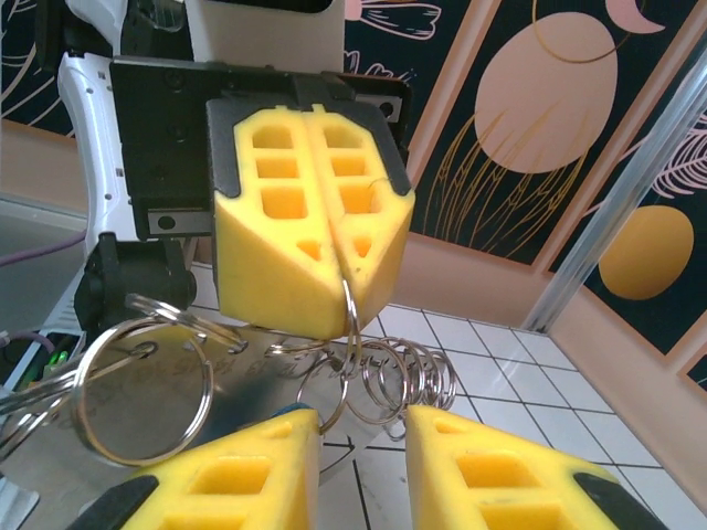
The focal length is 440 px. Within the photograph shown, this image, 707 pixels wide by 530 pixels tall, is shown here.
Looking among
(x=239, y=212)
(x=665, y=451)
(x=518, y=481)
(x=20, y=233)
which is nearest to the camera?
(x=518, y=481)

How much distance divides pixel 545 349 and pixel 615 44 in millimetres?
535

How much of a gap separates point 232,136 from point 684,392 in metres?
0.817

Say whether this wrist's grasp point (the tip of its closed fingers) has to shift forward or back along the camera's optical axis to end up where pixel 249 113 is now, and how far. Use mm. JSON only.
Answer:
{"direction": "forward", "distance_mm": 28}

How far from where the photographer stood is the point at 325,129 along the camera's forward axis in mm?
123

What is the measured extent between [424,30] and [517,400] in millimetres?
560

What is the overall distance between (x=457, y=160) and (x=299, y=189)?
682 millimetres

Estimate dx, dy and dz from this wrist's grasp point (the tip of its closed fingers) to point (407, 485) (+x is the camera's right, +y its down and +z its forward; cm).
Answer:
(5.3, 18.8, 35.4)

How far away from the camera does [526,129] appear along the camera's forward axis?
0.734 meters

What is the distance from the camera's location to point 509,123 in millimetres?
723

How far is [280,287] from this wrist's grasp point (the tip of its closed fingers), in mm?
36

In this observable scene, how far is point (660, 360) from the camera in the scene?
71.7 centimetres

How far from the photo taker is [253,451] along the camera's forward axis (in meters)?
0.072

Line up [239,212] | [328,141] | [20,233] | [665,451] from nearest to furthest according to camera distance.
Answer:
1. [239,212]
2. [328,141]
3. [20,233]
4. [665,451]

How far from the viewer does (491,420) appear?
1.933 ft

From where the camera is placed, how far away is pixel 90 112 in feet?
1.280

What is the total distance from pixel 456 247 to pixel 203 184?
28.30 inches

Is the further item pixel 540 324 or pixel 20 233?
pixel 540 324

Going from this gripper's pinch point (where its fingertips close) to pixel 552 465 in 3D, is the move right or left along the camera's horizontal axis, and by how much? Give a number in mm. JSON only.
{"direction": "right", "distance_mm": 28}

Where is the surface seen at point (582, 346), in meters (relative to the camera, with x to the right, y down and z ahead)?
(0.456, 0.152, 0.861)

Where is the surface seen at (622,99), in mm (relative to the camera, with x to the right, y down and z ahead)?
(460, -290, 737)

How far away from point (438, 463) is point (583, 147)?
2.772 ft

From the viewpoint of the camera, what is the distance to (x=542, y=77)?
0.696 metres

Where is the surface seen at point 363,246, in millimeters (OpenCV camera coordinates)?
(3, -5, 102)

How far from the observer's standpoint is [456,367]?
26.38 inches

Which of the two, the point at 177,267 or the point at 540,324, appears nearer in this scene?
the point at 177,267
